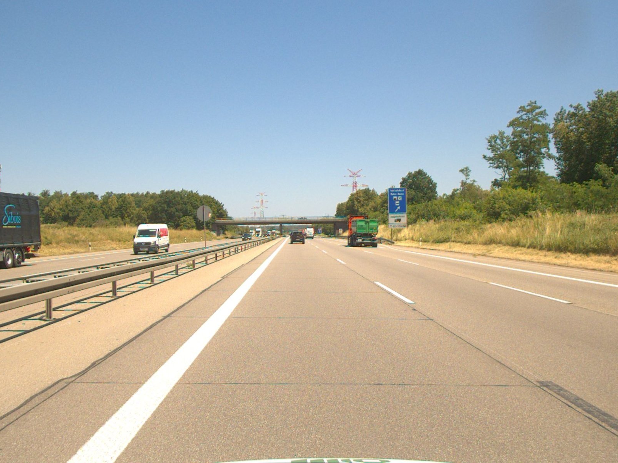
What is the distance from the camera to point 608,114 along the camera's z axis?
70.3m

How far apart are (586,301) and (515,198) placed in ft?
150

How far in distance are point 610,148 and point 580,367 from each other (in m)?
77.4

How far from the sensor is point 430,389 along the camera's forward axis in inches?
243

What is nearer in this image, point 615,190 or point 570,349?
point 570,349

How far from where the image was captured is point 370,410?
17.8 feet

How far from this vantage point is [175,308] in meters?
12.5

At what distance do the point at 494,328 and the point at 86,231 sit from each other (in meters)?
75.1

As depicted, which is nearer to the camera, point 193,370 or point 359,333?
point 193,370

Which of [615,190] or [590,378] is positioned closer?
[590,378]

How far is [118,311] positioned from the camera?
1214 cm

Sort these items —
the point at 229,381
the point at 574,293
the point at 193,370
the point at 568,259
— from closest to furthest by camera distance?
the point at 229,381 < the point at 193,370 < the point at 574,293 < the point at 568,259

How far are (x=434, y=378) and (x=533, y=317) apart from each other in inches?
228

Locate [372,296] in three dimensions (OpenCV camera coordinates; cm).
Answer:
(157, 152, 1528)

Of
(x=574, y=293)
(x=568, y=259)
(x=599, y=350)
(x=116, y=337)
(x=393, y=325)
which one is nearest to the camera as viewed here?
(x=599, y=350)

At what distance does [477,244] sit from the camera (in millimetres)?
53753

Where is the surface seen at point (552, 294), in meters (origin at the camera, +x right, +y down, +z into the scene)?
(6.17, 1.54, 15.81)

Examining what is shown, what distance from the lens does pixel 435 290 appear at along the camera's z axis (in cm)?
1707

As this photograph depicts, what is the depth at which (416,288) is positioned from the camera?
17.9 meters

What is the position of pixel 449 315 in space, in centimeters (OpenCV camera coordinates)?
(267, 152, 1185)

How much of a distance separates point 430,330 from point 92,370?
5273mm

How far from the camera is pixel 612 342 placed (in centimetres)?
898

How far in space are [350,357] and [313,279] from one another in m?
12.3
